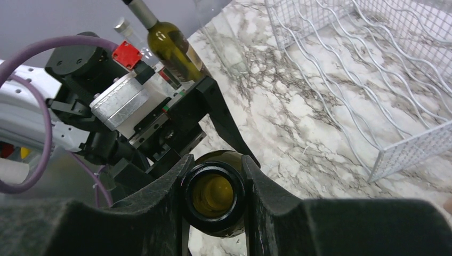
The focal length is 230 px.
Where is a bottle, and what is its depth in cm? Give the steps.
Position in the image: (170, 47)
Opposite edges: (150, 50), (179, 29)
Size in the image = √((179 - 150)² + (50 - 29)²) = 36 px
True size ≈ 7.2 cm
Depth = focal length · true size / size in the image = 230 · 7.2 / 36 = 46.0 cm
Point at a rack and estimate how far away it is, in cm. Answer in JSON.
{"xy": [385, 37], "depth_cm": 48.7}
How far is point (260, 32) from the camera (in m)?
0.64
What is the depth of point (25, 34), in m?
0.56
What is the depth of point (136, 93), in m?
0.18
